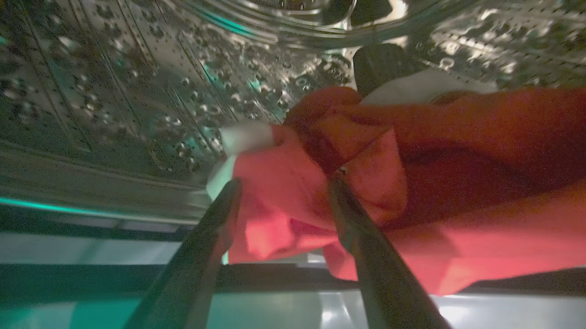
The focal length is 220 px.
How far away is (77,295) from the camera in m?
0.107

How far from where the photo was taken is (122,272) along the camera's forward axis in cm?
12.1

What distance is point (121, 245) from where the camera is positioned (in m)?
0.124

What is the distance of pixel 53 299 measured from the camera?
0.101m

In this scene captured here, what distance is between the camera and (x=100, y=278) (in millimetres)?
115

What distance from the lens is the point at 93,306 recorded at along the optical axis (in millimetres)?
108

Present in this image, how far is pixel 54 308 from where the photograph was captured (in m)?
0.100

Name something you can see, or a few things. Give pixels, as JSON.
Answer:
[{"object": "bright red fabric garment", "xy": [458, 192]}]

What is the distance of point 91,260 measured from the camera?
11.6cm
